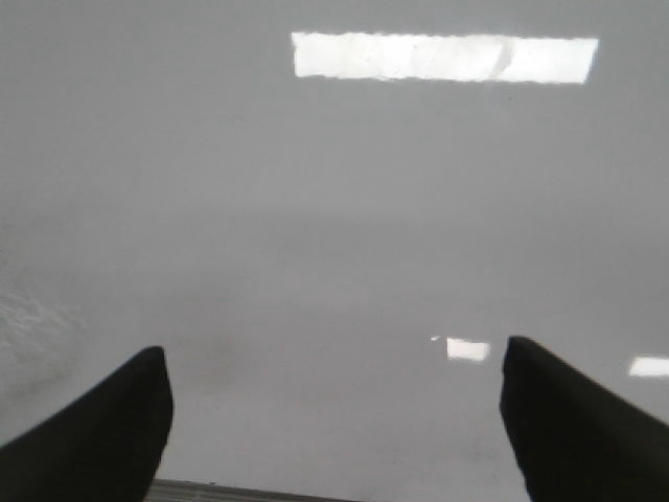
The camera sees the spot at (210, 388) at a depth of twenty-nine centimetres.
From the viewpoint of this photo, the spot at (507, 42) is twenty-nine centimetres away.
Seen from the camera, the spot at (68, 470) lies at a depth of seven centimetres.
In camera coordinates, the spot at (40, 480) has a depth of seven centimetres.
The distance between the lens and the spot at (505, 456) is twenty-seven centimetres.
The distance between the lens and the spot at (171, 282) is twenty-nine centimetres.
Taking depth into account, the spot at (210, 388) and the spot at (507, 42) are twenty-six centimetres apart.
